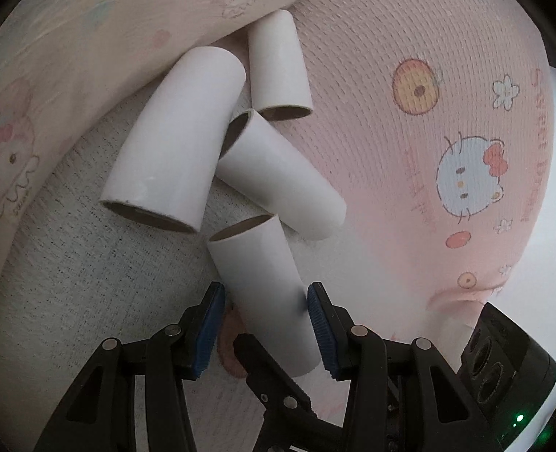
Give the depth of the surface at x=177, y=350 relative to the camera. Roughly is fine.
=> Approximately 7 cm
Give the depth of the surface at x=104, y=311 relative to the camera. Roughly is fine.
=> Approximately 9 cm
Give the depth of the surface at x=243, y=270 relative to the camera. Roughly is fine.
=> Approximately 11 cm
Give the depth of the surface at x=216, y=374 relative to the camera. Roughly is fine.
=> Approximately 13 cm
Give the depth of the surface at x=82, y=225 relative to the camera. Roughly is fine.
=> Approximately 9 cm
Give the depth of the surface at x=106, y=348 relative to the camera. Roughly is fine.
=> Approximately 6 cm
